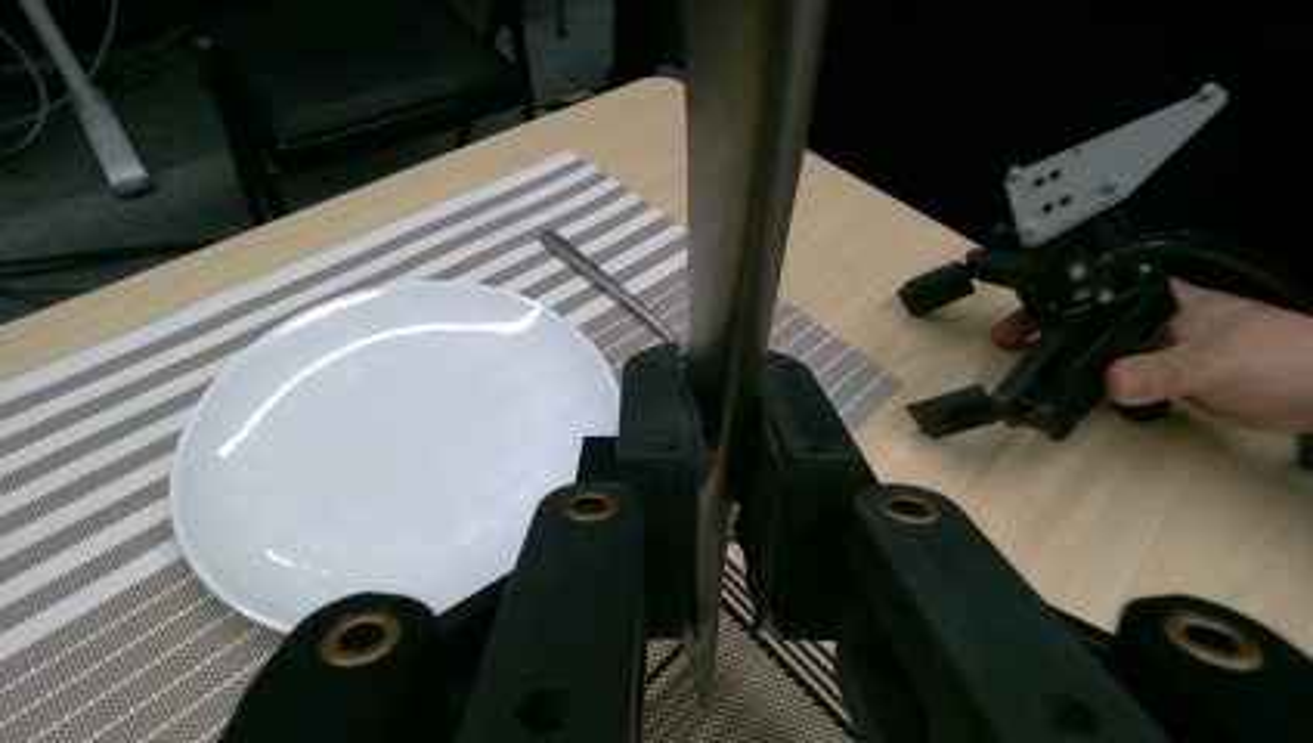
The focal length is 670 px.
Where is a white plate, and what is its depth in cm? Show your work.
Pixel: (388, 425)
Endpoints: (252, 619), (502, 291)
Apparent size = sqrt((502 - 252)^2 + (619 - 291)^2) = 412 px
Real size: about 19.7 cm
Depth = focal length * real size / apparent size = 670 * 19.7 / 412 = 32.0 cm
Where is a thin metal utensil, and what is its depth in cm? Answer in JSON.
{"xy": [562, 249], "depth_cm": 43.1}
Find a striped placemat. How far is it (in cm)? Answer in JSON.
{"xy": [134, 657], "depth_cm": 25.7}
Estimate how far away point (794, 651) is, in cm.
27.3
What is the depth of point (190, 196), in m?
1.44
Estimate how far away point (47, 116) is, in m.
1.59
